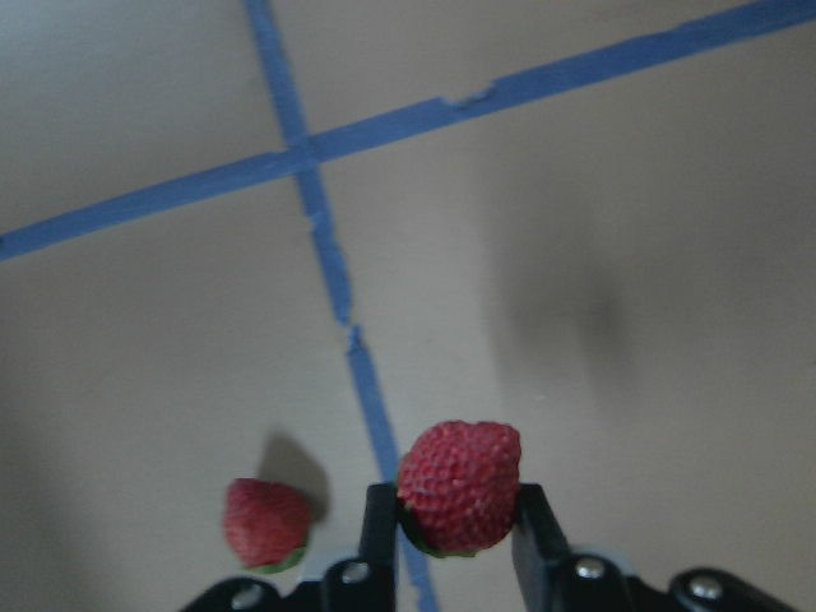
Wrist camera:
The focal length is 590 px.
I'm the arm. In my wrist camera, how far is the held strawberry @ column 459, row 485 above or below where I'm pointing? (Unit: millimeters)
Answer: Up by 20 mm
